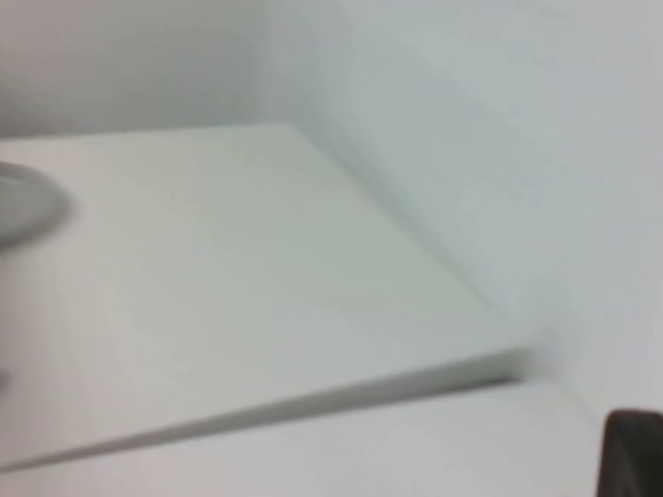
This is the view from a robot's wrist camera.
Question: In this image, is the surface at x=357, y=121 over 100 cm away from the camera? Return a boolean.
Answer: false

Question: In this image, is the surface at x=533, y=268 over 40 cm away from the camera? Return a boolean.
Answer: true

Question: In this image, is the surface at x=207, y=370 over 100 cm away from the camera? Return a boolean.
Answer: false

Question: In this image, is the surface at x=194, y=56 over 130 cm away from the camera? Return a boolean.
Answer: false

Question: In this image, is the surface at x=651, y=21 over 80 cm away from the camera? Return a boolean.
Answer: false

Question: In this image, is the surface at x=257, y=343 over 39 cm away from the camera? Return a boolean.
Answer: true

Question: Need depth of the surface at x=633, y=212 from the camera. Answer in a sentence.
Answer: From the lens, the surface at x=633, y=212 is about 48.2 cm away.

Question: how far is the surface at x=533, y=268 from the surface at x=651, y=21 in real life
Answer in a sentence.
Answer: The direct distance between the surface at x=651, y=21 and the surface at x=533, y=268 works out to 17.0 cm.

